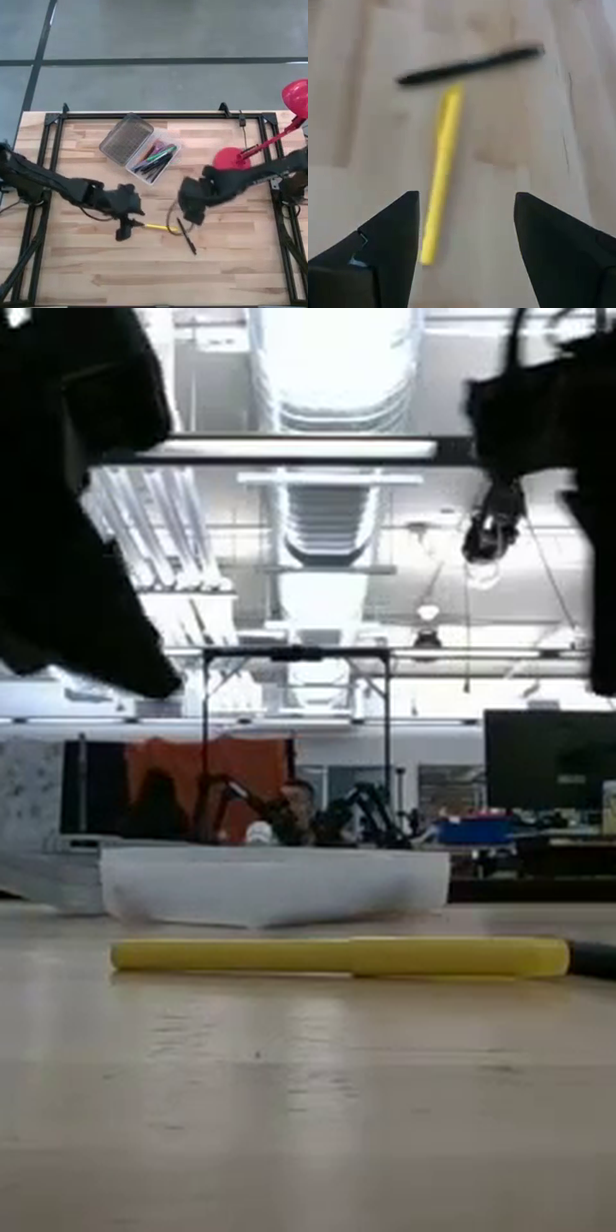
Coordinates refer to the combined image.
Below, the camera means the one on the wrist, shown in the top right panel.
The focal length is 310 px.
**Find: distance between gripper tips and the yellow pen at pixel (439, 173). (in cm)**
Approx. 10.1 centimetres

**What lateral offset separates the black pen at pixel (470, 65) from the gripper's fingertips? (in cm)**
1.5 centimetres right

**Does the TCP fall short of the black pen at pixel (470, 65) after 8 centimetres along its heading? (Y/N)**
Y

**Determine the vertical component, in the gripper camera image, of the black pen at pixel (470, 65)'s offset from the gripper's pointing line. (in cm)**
3.5 centimetres up

